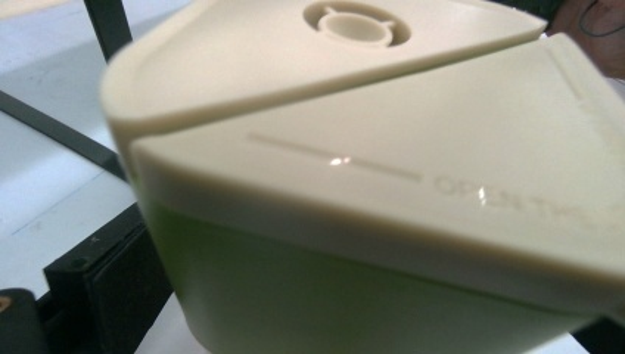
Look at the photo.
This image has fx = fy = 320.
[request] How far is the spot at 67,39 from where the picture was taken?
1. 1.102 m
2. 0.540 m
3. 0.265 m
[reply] 3.
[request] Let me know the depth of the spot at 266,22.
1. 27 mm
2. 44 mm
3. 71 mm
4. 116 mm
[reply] 2.
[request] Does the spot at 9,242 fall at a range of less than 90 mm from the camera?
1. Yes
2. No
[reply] 2.
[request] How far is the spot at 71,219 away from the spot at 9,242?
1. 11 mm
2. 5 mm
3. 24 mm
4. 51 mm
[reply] 3.
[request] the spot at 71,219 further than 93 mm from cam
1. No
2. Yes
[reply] 2.
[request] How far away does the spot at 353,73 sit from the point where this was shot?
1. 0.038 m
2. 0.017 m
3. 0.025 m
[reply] 1.
